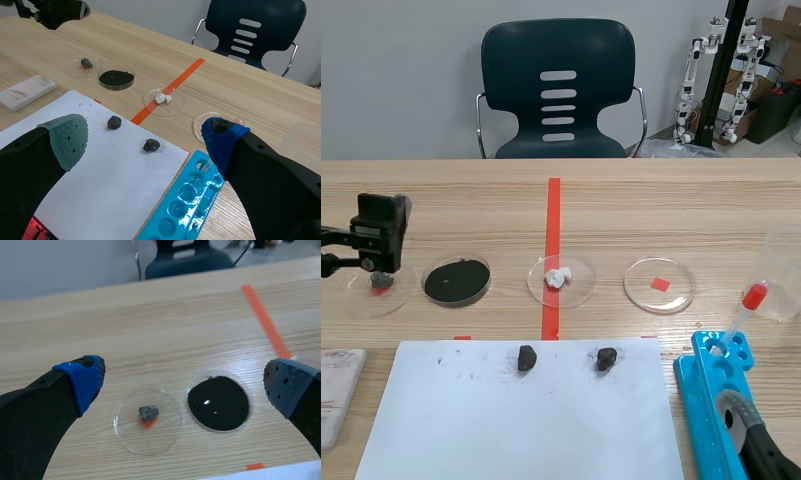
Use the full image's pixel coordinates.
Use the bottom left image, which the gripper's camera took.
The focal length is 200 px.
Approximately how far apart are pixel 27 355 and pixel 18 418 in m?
0.345

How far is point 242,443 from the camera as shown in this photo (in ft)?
0.802

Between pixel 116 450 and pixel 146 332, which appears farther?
pixel 146 332

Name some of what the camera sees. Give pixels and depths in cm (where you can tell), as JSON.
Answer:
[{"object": "clear dish", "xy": [131, 438]}, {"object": "small grey stone", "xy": [148, 412], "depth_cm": 25.6}]

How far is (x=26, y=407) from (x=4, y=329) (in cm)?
42.3

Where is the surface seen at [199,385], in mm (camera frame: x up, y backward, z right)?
(-32, -289, 54)

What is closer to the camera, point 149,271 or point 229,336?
point 229,336

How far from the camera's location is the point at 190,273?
91.0 centimetres

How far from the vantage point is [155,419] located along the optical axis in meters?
0.268

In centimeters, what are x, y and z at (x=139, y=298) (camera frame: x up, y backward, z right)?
(13.3, -40.4, -4.6)

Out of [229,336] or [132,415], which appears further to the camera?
[229,336]

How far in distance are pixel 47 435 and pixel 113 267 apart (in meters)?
0.982

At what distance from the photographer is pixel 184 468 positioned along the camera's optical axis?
234 mm

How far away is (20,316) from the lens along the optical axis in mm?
400

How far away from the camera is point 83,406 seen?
0.097 m

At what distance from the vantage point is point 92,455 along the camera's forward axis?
24.9cm

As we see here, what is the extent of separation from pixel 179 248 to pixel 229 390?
0.893 meters

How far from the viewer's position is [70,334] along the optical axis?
363 millimetres
